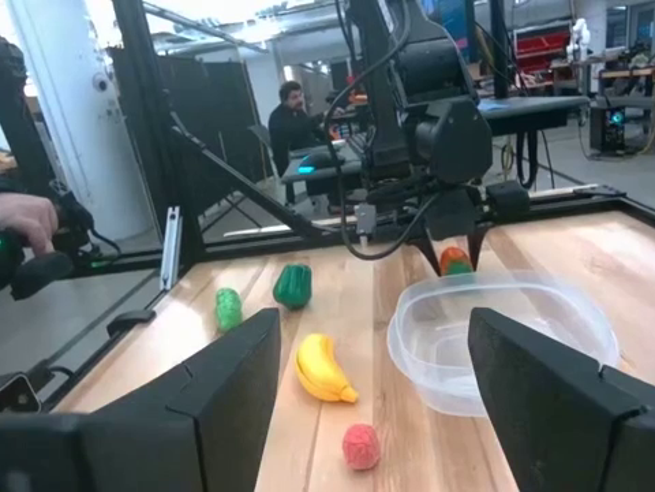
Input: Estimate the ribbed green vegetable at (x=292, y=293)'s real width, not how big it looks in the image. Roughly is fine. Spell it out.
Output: Four centimetres.
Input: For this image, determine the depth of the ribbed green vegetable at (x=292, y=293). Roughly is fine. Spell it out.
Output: Fifty-five centimetres.
